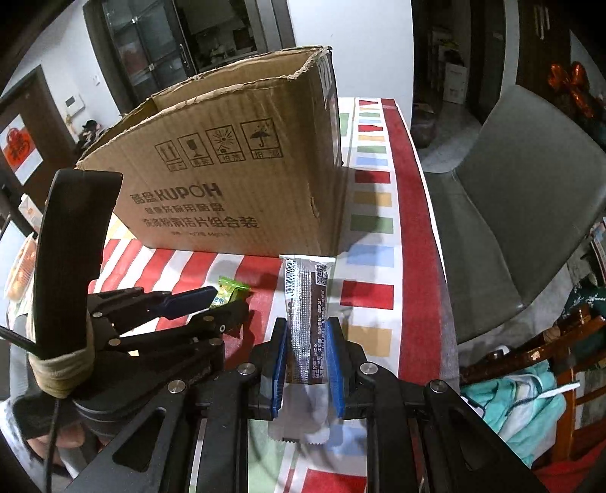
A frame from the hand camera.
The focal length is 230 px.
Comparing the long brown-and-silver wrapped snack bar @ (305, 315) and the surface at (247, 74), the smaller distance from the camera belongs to the long brown-and-silver wrapped snack bar @ (305, 315).
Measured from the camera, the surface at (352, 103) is 41 centimetres away.
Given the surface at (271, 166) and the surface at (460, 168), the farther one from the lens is the surface at (460, 168).
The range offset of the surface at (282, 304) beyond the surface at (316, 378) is 7 centimetres.
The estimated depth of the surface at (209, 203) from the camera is 15 centimetres.
